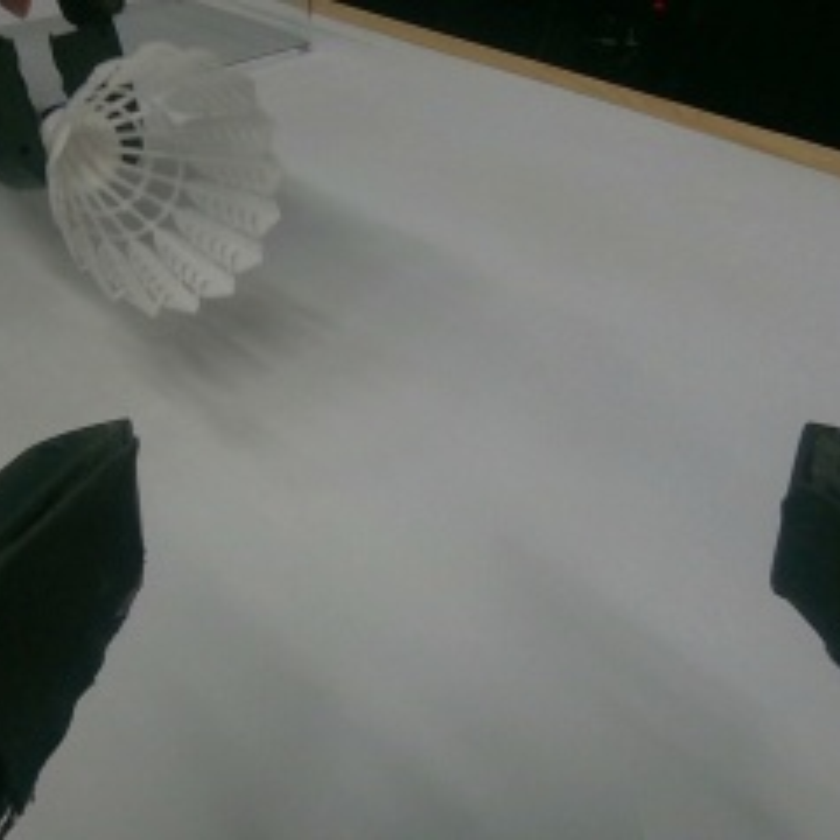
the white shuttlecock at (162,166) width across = 2.4 in
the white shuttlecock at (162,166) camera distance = 7.7 in
